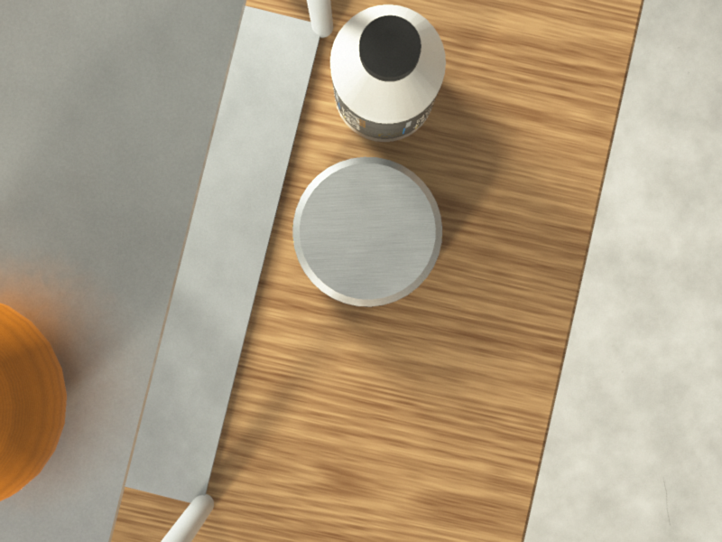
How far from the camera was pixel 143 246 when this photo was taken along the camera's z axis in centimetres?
39.1

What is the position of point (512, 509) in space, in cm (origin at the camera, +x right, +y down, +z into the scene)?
(8.9, 14.1, 71.5)

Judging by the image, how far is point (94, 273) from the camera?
15.39 inches

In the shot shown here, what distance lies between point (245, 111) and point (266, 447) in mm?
199

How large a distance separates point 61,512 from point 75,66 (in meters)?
0.144

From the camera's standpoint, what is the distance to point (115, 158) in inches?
15.41

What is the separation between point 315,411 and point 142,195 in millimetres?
344

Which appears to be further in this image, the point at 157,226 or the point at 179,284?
the point at 179,284

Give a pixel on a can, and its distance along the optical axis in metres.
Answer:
(367, 231), 0.681 metres

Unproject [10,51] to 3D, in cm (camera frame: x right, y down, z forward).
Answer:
(-11.4, -7.1, 39.2)

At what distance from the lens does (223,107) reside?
71.2 cm

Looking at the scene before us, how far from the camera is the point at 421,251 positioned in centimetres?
68.1

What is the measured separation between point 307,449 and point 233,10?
0.375 meters

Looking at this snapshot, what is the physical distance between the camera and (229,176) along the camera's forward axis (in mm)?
711

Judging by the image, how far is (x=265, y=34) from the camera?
71.2 cm

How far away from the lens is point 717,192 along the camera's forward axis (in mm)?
1543
